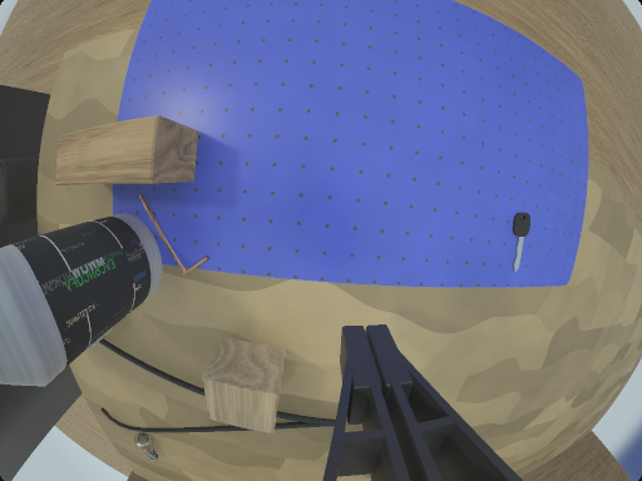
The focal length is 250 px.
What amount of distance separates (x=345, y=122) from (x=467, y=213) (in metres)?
0.099

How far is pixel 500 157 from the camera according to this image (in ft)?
0.451

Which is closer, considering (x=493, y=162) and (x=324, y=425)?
(x=493, y=162)

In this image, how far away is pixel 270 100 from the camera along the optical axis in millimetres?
130

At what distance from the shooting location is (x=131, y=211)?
142 mm

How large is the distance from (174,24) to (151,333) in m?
0.249

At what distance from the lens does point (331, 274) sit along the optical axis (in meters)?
0.155

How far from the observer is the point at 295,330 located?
164 mm

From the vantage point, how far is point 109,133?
0.087 metres

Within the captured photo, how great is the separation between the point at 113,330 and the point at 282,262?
0.188 m

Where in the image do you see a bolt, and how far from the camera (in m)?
(146, 444), 0.191 m

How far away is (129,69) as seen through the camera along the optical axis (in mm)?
117

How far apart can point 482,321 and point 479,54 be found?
8.28 inches

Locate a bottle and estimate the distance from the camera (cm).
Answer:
(74,289), 7.2 cm

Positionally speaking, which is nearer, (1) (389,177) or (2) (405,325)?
(1) (389,177)

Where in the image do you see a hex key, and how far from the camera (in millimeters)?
(167, 243), 146 millimeters

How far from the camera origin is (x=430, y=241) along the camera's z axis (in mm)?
151

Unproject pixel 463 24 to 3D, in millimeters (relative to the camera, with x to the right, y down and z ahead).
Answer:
(107, -163, 113)

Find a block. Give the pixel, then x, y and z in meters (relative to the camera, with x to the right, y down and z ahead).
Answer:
(245, 385), at (-0.045, 0.085, 0.124)

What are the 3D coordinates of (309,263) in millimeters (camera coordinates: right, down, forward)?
(-7, 14, 153)

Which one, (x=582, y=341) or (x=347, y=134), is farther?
(x=582, y=341)
